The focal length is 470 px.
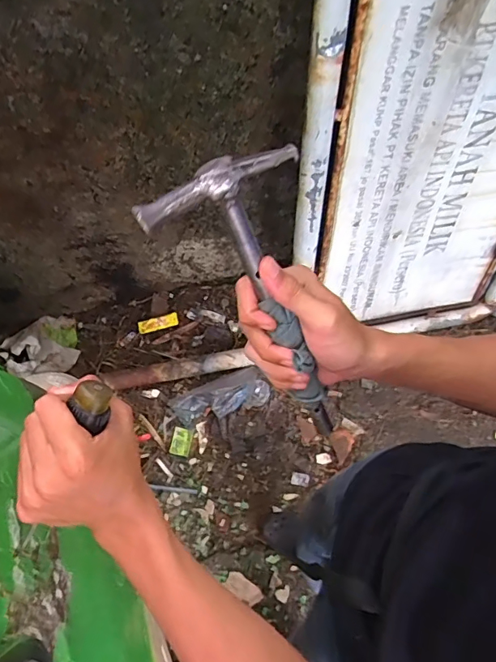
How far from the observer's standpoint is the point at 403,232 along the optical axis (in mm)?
1210

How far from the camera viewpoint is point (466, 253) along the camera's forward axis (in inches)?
51.71

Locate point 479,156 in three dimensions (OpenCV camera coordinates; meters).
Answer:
(0.504, -0.382, 1.071)

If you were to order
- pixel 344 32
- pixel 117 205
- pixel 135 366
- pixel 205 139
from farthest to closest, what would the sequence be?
1. pixel 135 366
2. pixel 117 205
3. pixel 205 139
4. pixel 344 32

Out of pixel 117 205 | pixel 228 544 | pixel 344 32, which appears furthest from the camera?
pixel 228 544

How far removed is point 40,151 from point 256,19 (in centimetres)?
48.1

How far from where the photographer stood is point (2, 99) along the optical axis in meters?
0.810

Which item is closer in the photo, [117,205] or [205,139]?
[205,139]

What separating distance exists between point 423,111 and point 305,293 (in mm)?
806

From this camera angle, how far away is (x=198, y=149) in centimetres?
101.3

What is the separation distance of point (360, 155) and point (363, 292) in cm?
44.8

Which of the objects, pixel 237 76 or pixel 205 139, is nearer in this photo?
pixel 237 76

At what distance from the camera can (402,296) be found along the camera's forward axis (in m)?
1.384

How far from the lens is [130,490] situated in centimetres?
34.5

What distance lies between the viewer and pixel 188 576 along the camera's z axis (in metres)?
0.347

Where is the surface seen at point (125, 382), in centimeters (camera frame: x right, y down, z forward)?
(-35.6, 15.0, 134.9)

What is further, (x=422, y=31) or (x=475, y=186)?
(x=475, y=186)

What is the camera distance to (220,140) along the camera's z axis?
100.9 cm

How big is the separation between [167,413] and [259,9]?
1025mm

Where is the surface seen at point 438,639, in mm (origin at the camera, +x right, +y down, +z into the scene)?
(127, 207, 327)

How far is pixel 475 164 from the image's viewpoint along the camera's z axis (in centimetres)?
108.6

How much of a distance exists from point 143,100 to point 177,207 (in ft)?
2.352

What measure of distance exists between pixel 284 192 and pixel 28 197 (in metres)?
0.613
